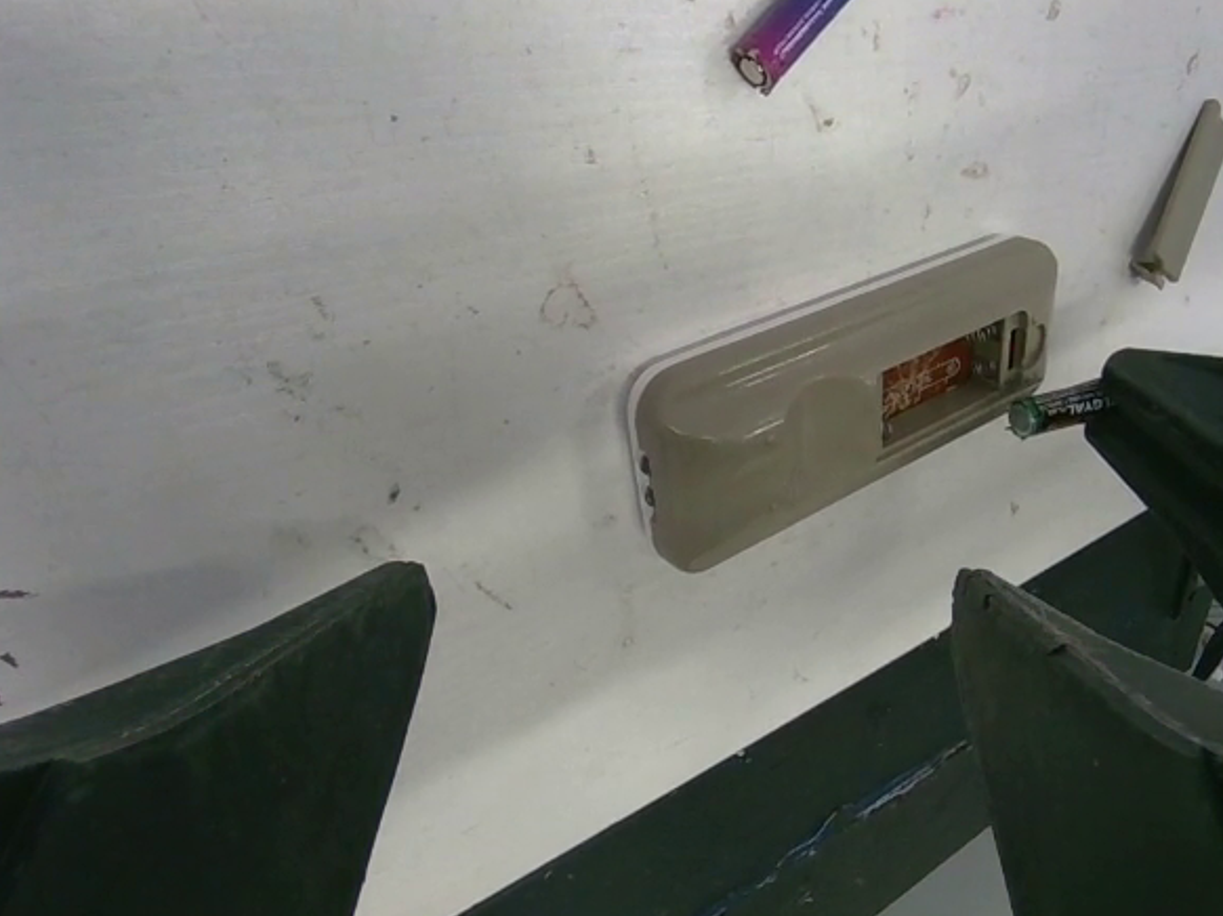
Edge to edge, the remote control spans 4.6 cm.
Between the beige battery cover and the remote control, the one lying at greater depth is the beige battery cover.
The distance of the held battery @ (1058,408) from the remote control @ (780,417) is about 7.5 cm.
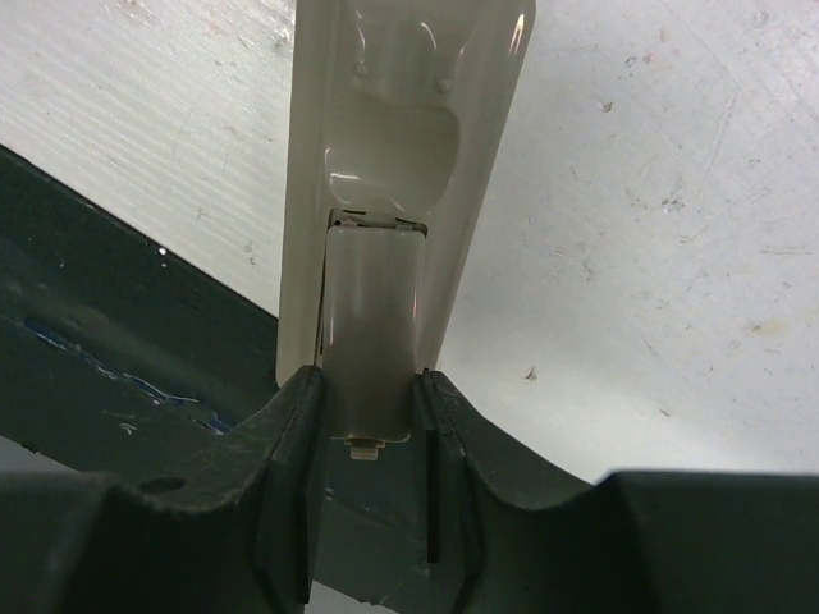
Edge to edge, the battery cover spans 2.3 cm.
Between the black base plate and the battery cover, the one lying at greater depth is the black base plate.
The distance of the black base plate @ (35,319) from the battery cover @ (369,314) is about 13.3 cm.
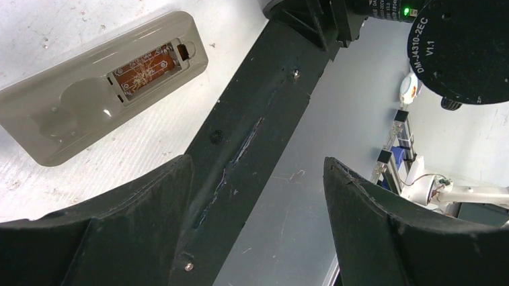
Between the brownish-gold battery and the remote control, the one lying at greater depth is the brownish-gold battery.
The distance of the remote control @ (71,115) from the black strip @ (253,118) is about 17.8 cm.
